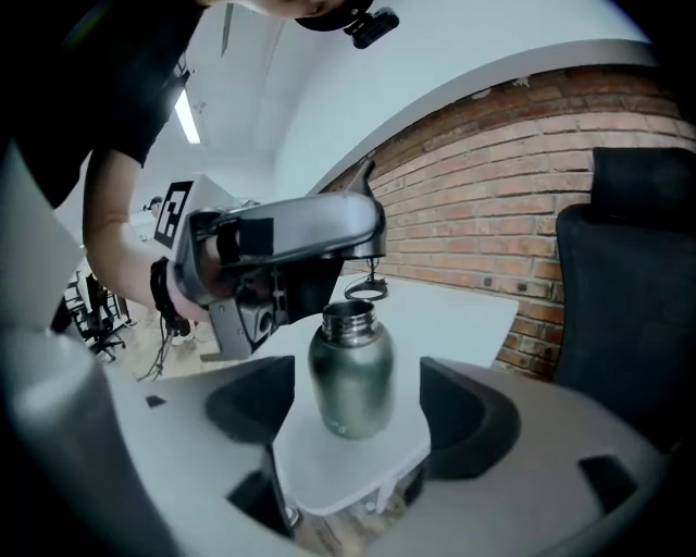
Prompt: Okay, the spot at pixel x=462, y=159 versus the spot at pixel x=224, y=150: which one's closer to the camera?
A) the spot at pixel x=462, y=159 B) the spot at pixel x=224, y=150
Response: A)

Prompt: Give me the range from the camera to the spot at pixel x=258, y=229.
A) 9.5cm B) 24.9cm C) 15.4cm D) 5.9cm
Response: A)

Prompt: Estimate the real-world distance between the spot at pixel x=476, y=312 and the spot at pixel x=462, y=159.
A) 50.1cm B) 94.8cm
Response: A)

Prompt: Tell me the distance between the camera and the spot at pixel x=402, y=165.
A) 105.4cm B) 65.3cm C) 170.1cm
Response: B)

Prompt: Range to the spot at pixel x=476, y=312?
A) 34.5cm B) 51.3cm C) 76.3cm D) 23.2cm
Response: A)

